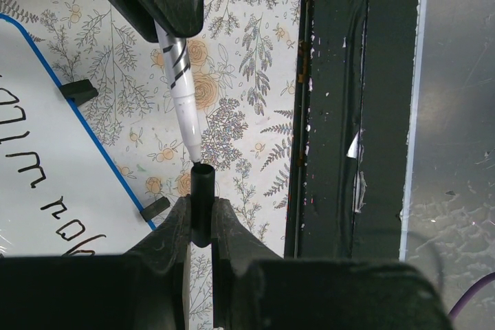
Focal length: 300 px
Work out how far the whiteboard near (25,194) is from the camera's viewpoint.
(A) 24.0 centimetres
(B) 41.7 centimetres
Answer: (A)
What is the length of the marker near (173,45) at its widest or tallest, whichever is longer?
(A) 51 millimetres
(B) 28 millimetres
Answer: (A)
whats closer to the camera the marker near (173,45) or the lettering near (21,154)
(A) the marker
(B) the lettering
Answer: (A)
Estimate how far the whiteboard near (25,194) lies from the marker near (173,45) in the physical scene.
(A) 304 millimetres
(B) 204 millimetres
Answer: (B)
